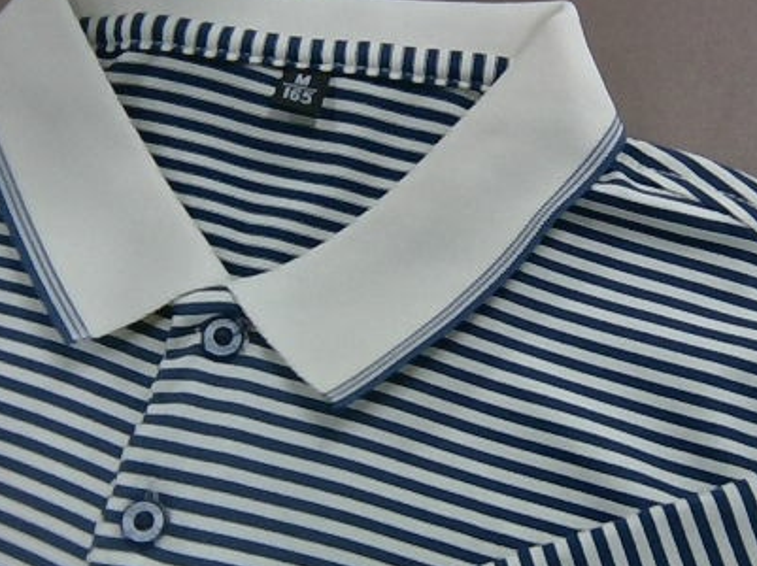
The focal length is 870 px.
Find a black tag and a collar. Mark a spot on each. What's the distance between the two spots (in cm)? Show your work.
Black tag: at (301, 87), depth ≈ 25.1 cm
Collar: at (112, 248), depth ≈ 23.6 cm
Offset in the image plane ≈ 6.7 cm
Depth offset = 25.1 − 23.6 = 1.5 cm
Distance = √(offset in the image plane² + depth offset²) = √(6.7² + 1.5²) = 6.9 cm
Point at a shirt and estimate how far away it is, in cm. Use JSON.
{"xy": [344, 399], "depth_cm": 21.8}
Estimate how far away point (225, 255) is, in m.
0.243
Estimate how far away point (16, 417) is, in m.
0.228
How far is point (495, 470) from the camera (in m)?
0.223
